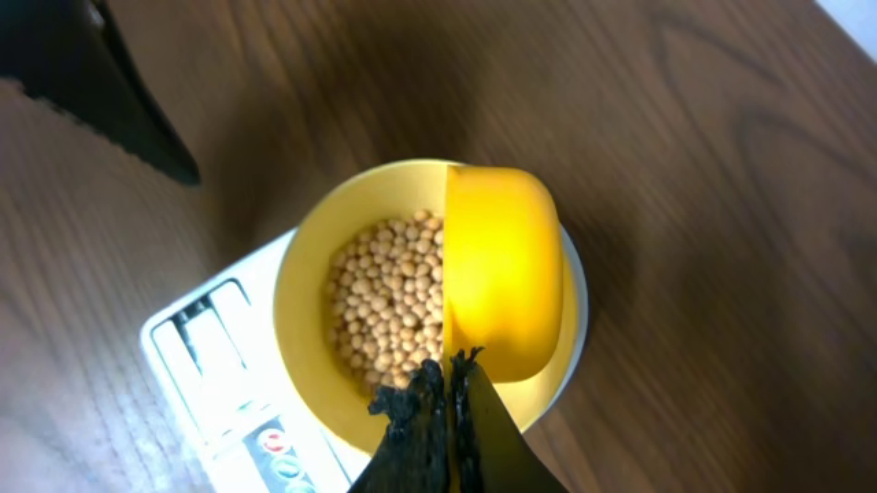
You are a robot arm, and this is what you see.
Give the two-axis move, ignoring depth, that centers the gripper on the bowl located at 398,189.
Jog 1.6 centimetres to the left and 1.2 centimetres up.
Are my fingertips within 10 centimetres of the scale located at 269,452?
No
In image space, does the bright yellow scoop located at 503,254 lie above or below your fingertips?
The bright yellow scoop located at 503,254 appears above the fingertips in the camera image.
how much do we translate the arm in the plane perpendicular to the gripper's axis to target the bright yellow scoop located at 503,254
1.8 centimetres to the right and 2.1 centimetres up.
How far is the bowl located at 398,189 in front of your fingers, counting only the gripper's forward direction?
Estimated 11.4 centimetres.
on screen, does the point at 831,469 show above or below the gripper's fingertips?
The point at 831,469 appears below the gripper's fingertips in the photo.
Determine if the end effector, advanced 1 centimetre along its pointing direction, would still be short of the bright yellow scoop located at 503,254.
Yes
